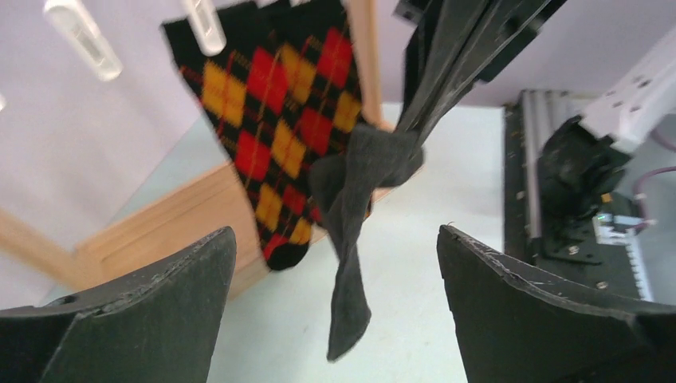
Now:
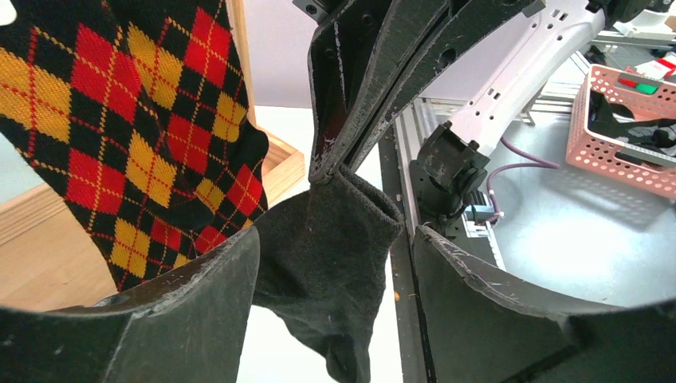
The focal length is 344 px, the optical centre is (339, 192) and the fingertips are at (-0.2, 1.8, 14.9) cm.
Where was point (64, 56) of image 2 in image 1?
[245, 68]
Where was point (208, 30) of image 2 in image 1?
[336, 44]
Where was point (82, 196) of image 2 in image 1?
[243, 165]
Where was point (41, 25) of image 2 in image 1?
[237, 48]
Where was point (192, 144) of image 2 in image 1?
[318, 131]
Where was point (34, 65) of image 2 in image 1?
[229, 74]
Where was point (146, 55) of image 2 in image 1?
[292, 65]
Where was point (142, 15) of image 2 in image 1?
[294, 36]
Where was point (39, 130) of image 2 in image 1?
[225, 118]
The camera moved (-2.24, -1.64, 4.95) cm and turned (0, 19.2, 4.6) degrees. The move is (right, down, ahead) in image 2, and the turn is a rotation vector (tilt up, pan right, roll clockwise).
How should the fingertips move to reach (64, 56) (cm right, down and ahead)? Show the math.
In image 1: (245, 68)
Lens distortion: small
Corrected for the turn = (245, 68) rotated by (0, -19.2, -4.6) degrees = (90, 61)
Parallax in x = 90 - 64 = 26 px
Pixels from centre = 90 - 339 = -249 px
Depth = (focal length * move right - pixels from centre * move ahead) / parallax = (344 * (-2.24) - (-249) * 4.95) / 26 = (-770.56 - (-1232.55)) / 26 = 461.99 / 26 = 17.8 cm
Right of the camera ≈ -14.4 cm
Down from the camera ≈ -7.1 cm
From the fingertips = (right, down, depth) - fingertips = (-14.4, -7.1, 17.8) - (-0.2, 1.8, 14.9) = (-14.2, -8.9, 2.9) cm
Would the fingertips close on that exact spot? no
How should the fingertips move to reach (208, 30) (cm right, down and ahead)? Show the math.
In image 1: (336, 44)
Lens distortion: small, but the parallax is too slight for a reliable depth
Depth by eye ≈ 21.1 cm
Right of the camera = (x - centre x) * depth / focal length = (208 - 339) * 21.1 / 344 = -8.0 cm
Down from the camera = (y - centre y) * depth / focal length = (30 - 192) * 21.1 / 344 = -9.9 cm
From the fingertips = (right, down, depth) - fingertips = (-8.0, -9.9, 21.1) - (-0.2, 1.8, 14.9) = (-7.8, -11.7, 6.2) cm
Would the fingertips close on that exact spot? no
